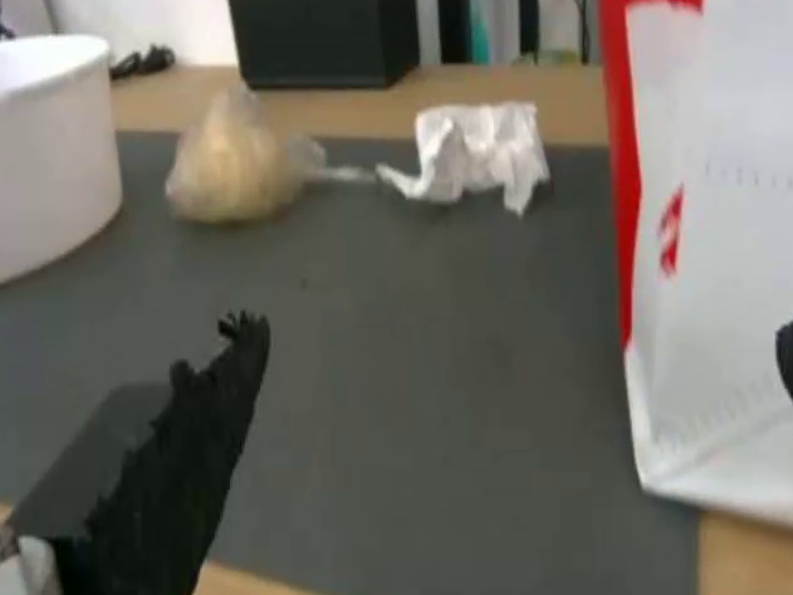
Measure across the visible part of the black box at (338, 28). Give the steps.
Physical size ≈ 22.3 cm
Opposite edges: (235, 35), (416, 24)
Size in the image = √((416 - 235)² + (35 - 24)²) = 181 px
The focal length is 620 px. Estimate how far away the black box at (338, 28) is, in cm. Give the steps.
Depth = focal length · physical size / size in the image = 620 · 22.3 / 181 = 76.4 cm
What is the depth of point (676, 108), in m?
0.200
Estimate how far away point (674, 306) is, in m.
0.215
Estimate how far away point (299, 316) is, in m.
0.344
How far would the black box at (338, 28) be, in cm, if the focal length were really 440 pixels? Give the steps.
Depth = focal length · physical size / size in the image = 440 · 22.3 / 181 = 54.2 cm
